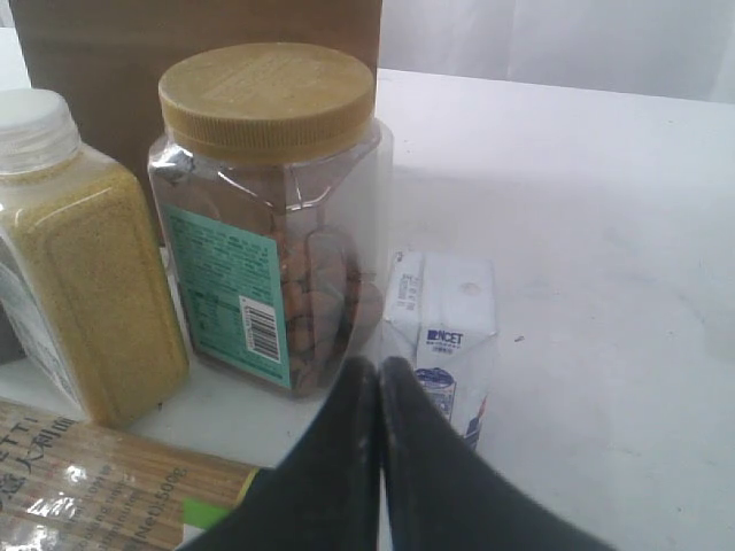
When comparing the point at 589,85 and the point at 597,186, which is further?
the point at 589,85

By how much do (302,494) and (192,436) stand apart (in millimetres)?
246

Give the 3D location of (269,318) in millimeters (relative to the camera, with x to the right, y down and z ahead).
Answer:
(-47, 33, 277)

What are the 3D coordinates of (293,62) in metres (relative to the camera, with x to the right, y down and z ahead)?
(-0.035, -0.090, 0.271)

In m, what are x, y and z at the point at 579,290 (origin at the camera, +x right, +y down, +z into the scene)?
(0.146, 0.028, 0.389)

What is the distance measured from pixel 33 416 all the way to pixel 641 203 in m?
0.457

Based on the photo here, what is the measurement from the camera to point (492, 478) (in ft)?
0.242

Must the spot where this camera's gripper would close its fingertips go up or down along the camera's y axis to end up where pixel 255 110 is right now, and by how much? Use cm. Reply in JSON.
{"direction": "up", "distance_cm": 9.0}

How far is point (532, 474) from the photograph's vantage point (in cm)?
27.9

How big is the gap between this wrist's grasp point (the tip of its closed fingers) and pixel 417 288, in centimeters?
11.9

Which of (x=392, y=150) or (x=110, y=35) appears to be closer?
(x=110, y=35)

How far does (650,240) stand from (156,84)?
1.209 feet

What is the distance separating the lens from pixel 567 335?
35.5cm

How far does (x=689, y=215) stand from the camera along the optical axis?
46.8cm

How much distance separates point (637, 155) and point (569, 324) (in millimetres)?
268

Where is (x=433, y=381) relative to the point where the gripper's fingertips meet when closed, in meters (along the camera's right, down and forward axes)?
(0.027, 0.022, 0.119)

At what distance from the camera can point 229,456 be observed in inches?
11.22

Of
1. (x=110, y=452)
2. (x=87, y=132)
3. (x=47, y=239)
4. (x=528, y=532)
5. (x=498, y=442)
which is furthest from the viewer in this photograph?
(x=87, y=132)

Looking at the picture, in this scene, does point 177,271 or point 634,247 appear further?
point 634,247

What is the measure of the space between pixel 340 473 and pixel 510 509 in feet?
0.073

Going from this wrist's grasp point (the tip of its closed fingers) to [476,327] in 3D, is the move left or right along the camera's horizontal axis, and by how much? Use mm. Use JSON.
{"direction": "right", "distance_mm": 41}

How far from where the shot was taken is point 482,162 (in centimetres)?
53.4

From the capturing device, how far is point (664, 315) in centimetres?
37.2

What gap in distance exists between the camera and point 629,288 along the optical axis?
0.392 metres

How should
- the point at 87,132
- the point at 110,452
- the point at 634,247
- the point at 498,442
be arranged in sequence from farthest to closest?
the point at 634,247 → the point at 87,132 → the point at 498,442 → the point at 110,452

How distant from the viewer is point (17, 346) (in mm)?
334

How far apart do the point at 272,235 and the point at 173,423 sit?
0.127 metres
